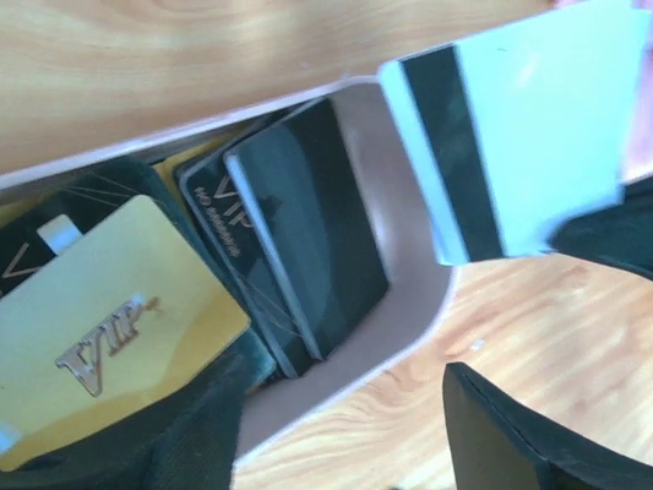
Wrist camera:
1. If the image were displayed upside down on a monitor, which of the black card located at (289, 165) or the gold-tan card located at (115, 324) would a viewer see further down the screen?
the black card
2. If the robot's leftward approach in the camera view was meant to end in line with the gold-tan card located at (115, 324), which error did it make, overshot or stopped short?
stopped short
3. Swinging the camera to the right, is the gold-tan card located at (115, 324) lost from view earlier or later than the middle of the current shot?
earlier
